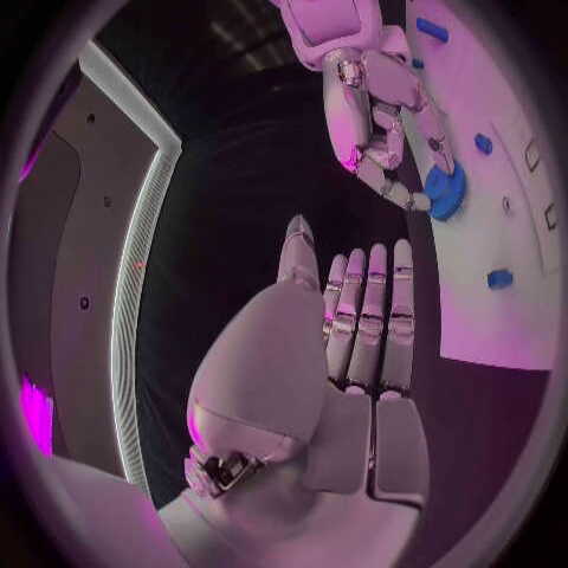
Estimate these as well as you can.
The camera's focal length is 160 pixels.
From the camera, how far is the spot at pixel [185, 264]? 80.1 centimetres
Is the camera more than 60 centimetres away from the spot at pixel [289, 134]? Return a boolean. true
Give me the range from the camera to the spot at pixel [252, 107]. 89.2 centimetres
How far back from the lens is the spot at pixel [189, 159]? 105.8 centimetres
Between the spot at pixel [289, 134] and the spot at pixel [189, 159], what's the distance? 91.9 centimetres
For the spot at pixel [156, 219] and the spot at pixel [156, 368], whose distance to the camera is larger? the spot at pixel [156, 219]
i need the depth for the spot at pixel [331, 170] 59.3 centimetres
